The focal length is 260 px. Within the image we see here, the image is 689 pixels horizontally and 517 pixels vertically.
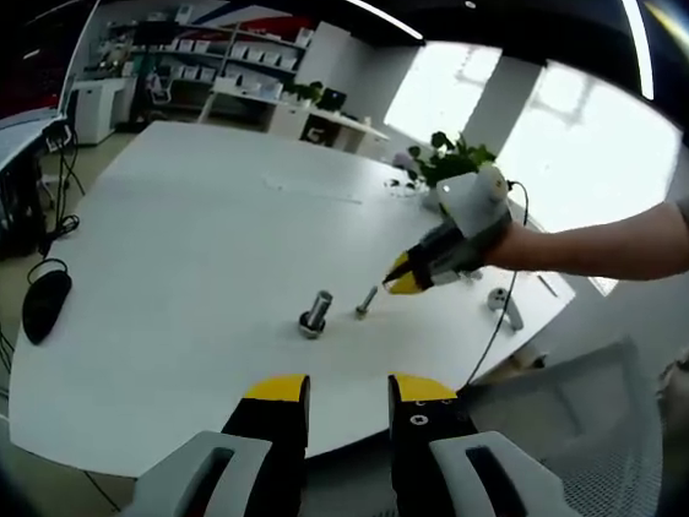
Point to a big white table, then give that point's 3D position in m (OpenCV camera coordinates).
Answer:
(182, 244), at (-0.262, -0.023, 0.361)

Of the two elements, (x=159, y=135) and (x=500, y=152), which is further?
(x=500, y=152)

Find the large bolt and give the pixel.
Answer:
(315, 314)

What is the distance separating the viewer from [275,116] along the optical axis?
2.566 m

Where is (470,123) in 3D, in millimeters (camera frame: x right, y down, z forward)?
(1661, -1797, 2813)

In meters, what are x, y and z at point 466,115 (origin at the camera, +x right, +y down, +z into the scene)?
(1.722, -2.022, 2.980)

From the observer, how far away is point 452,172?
3.147ft

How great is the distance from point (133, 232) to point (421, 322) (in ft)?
1.735

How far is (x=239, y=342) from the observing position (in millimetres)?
282

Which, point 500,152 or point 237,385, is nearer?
point 237,385

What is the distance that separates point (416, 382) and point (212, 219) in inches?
17.99

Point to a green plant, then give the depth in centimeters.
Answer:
[451,158], 95.4 centimeters

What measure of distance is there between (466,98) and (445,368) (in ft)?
12.824

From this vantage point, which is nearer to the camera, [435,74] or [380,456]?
[380,456]

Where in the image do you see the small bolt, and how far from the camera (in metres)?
[364,303], 0.391 metres

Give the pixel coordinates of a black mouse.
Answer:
(47, 303)

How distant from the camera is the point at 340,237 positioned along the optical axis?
1.858ft

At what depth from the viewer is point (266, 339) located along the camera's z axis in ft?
0.987

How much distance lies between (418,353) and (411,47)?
17.943 ft

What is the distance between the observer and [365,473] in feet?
0.676

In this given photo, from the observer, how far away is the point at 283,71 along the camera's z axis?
13.659ft

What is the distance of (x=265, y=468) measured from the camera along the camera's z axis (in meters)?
0.049
